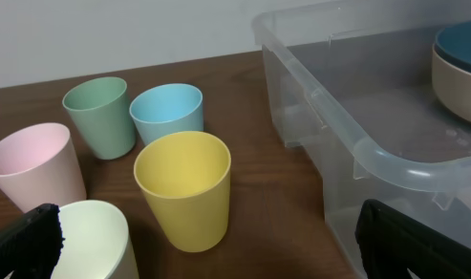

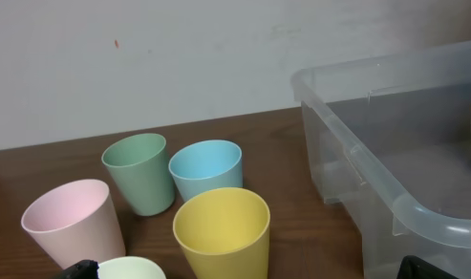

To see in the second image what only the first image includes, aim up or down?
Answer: down
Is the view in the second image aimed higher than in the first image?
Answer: yes
